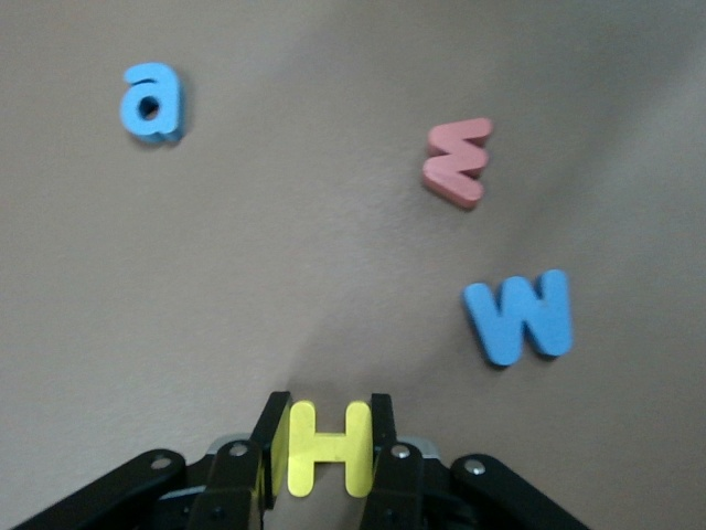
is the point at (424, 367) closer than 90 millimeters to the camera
No.
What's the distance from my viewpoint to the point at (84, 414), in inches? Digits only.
6.3
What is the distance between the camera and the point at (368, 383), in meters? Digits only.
0.161
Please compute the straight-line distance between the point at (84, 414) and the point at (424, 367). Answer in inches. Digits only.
5.1
